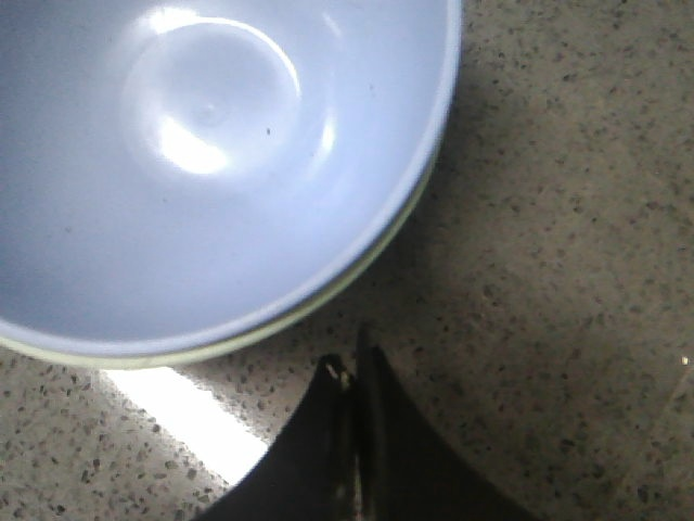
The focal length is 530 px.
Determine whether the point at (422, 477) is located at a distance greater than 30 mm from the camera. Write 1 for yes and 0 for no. 1
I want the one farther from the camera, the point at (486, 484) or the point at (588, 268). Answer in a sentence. The point at (588, 268) is more distant.
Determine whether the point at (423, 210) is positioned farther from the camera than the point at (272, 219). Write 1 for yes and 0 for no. 1
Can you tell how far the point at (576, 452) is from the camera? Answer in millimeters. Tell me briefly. About 147 mm from the camera.
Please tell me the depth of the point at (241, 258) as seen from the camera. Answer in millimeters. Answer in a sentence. Its depth is about 135 mm.
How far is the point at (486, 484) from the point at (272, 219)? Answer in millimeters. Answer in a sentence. They're about 96 mm apart.
